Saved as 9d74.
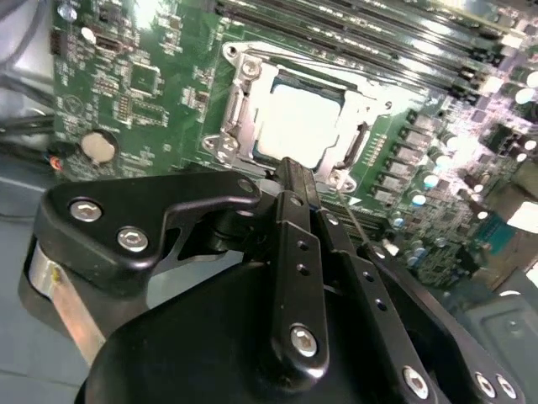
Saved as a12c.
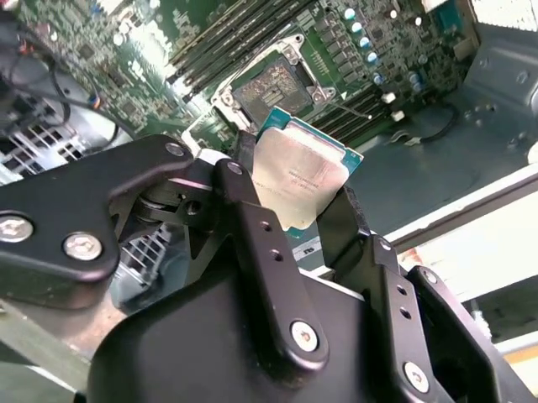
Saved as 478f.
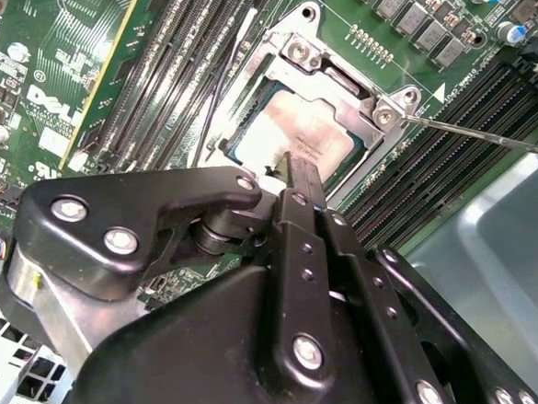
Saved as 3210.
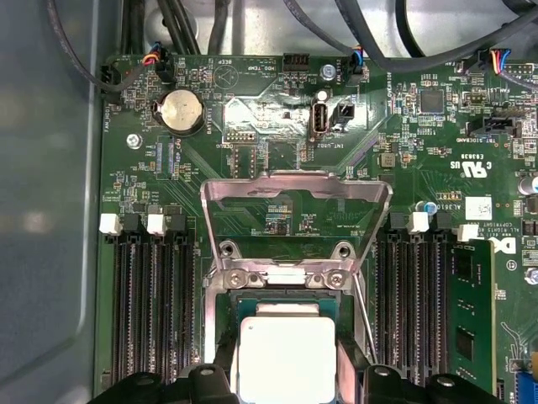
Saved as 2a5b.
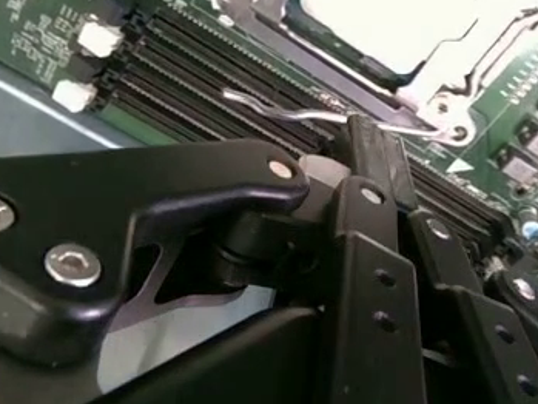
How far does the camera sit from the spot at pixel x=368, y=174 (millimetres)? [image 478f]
177mm
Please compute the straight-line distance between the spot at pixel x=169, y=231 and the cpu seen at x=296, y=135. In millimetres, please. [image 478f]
86mm
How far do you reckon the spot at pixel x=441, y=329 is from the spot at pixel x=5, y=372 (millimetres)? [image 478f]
246mm
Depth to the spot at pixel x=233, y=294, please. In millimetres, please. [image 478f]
77mm
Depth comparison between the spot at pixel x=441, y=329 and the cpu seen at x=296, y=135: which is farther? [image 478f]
the cpu seen at x=296, y=135
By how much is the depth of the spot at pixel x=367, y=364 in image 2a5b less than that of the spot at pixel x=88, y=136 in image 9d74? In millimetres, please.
131mm
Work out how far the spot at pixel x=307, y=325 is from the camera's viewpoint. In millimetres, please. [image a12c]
65mm
